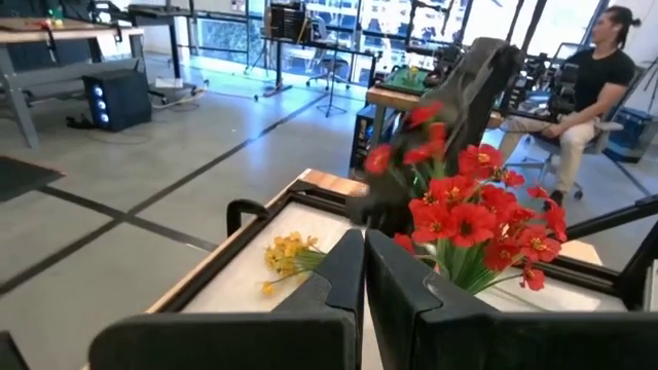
Distance between the spot at (286, 102) and the spot at (137, 37) please
[A] 9.6 ft
[B] 5.3 ft
[C] 3.0 ft
[D] 1.6 ft
B
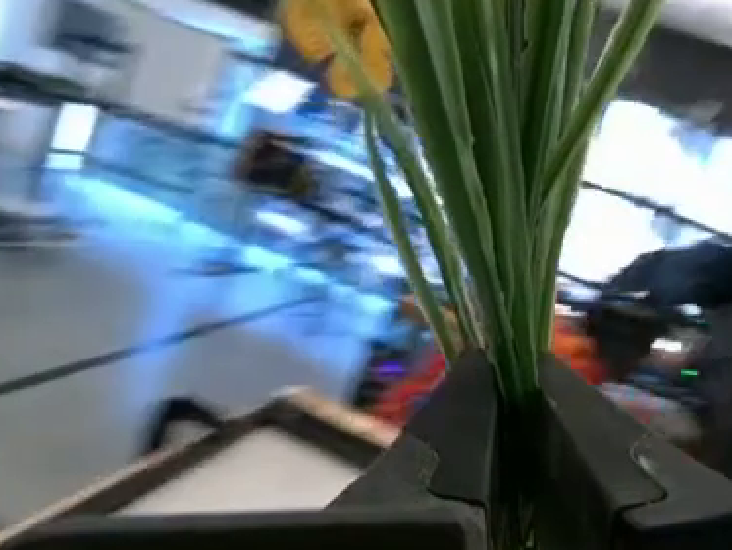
Distance between the spot at (326, 134) and the spot at (44, 77) please
[A] 8.6 ft
[B] 5.3 ft
[C] 14.0 ft
B
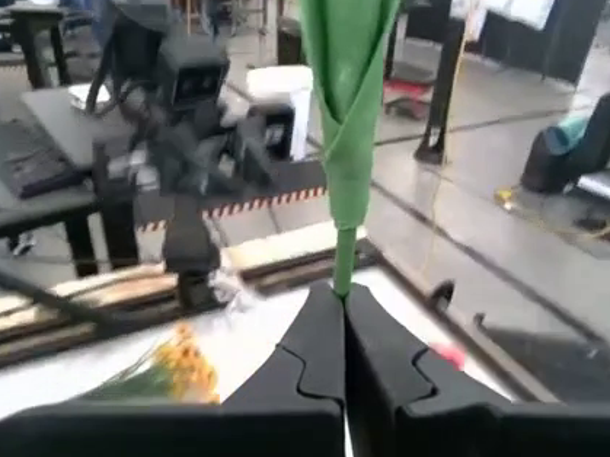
Distance between the spot at (355, 361) and the spot at (539, 301) please
[A] 2.2 ft
[B] 8.0 ft
[C] 4.1 ft
B
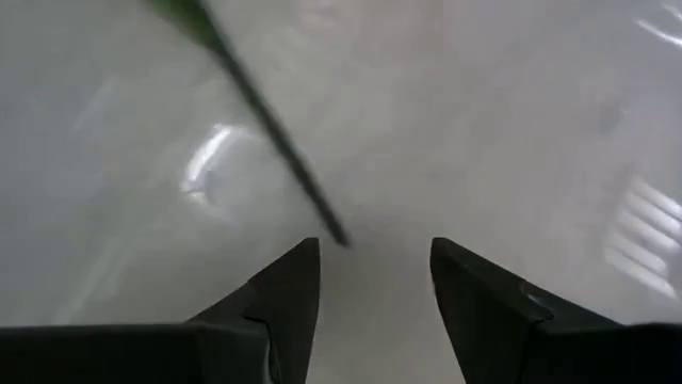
Distance between the spot at (493, 258) and the spot at (209, 157) please
[A] 0.4 ft
[B] 0.8 ft
A
